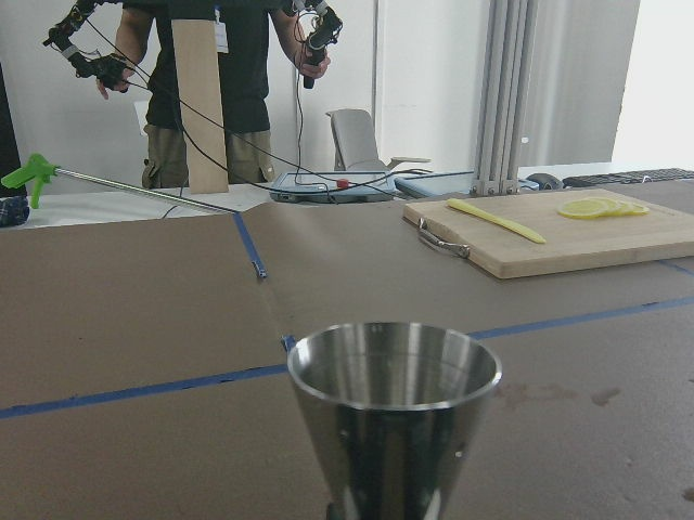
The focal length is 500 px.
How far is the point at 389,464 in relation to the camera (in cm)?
15.6

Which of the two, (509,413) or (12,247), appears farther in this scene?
(12,247)

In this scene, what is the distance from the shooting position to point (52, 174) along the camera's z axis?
1.087 metres

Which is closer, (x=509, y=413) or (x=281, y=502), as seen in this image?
(x=281, y=502)

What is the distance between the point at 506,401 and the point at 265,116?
151.4 cm

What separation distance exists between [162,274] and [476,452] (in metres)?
0.346

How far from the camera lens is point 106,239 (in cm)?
58.8

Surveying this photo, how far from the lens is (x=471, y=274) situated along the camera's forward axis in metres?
0.487

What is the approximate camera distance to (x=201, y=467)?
25.2 centimetres

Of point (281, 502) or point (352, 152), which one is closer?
point (281, 502)

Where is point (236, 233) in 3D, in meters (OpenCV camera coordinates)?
(-0.134, -0.036, 0.611)

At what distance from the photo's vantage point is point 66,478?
0.801 ft

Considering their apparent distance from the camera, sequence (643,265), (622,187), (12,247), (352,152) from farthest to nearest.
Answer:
(352,152), (622,187), (12,247), (643,265)

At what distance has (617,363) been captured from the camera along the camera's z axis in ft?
1.113

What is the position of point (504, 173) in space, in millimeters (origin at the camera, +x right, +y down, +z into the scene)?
(237, -134, 761)

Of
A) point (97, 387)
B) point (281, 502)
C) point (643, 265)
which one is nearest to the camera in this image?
point (281, 502)

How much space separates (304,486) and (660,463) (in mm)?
179

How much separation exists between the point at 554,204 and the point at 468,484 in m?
0.521

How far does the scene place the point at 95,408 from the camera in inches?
11.62

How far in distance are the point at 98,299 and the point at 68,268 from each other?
0.316 ft

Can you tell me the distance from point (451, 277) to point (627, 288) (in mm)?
157

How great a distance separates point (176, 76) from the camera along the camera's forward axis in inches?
45.13

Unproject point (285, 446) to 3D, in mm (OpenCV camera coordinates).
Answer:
(-32, 97, 265)
